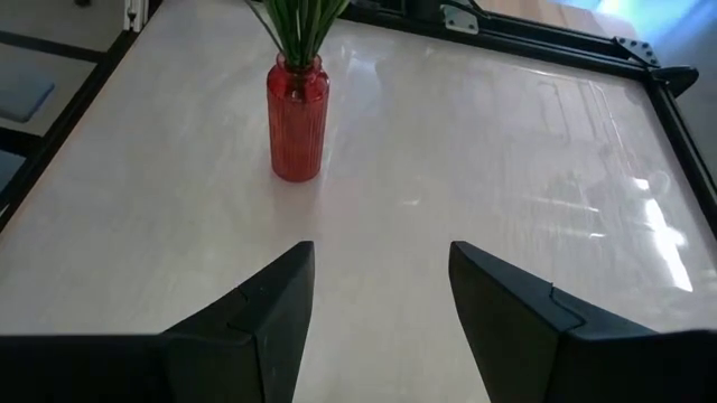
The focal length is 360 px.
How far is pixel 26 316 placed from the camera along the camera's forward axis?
27.7 cm

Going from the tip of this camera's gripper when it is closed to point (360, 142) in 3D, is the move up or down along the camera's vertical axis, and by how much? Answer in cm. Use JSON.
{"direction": "up", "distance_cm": 8.1}

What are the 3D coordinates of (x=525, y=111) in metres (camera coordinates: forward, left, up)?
(0.483, -0.227, 0.115)

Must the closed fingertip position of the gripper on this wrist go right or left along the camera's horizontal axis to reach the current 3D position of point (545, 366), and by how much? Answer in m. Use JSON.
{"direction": "right", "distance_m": 0.024}

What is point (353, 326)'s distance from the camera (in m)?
0.310

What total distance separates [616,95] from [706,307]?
0.309 metres

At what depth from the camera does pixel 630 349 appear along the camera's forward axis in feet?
0.157

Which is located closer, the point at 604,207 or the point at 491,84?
the point at 604,207

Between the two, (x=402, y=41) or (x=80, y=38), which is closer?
(x=402, y=41)

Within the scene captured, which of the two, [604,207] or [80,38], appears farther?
[80,38]

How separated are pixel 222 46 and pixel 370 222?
0.989 feet

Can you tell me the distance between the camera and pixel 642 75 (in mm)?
549

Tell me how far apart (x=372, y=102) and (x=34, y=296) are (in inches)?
14.79

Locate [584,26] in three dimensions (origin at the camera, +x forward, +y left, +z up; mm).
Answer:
(599, -381, 286)

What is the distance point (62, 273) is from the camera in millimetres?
296

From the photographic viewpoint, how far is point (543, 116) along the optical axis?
0.482 metres

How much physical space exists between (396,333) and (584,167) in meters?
0.322

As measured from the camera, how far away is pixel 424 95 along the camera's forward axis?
1.536ft

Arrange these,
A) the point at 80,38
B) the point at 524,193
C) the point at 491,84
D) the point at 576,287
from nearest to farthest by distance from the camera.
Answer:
the point at 576,287, the point at 524,193, the point at 491,84, the point at 80,38

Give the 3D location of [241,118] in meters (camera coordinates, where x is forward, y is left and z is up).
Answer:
(0.406, 0.129, 0.089)

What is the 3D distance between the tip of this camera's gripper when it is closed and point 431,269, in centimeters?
25.1

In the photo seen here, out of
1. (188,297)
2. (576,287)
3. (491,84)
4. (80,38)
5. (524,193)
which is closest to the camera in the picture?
(188,297)

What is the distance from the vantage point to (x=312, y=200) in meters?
0.366

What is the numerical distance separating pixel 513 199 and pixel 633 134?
0.239 metres

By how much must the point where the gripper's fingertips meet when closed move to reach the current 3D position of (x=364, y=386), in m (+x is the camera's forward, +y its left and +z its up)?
(0.178, 0.004, -0.132)

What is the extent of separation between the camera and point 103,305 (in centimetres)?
28.9

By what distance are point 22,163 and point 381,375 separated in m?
0.381
